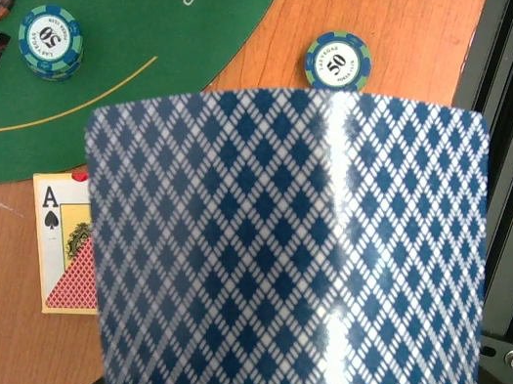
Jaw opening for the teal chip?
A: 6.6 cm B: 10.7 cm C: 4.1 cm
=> C
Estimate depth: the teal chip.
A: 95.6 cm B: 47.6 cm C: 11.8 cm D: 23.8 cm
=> D
